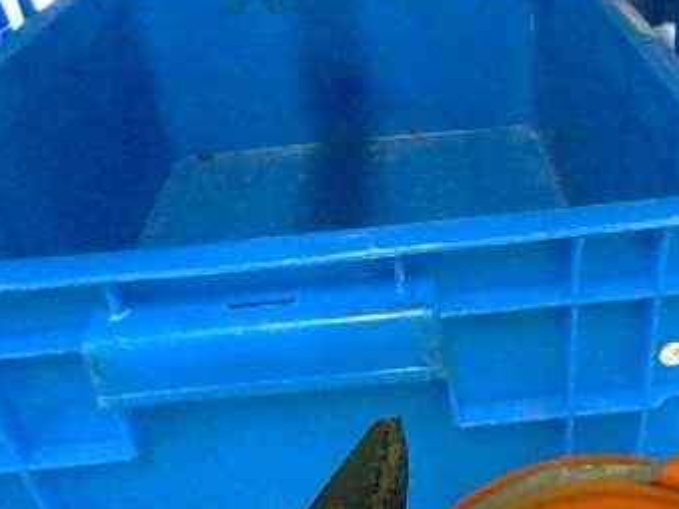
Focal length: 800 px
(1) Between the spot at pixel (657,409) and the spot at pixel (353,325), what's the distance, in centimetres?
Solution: 11.5 cm
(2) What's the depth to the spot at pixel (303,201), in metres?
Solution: 0.607 m
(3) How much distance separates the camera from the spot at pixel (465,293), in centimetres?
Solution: 23.6 cm
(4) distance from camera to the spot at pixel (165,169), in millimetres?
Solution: 656 mm
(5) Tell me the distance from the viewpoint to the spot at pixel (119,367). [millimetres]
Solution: 243 mm
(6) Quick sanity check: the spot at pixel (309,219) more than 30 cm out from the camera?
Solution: yes
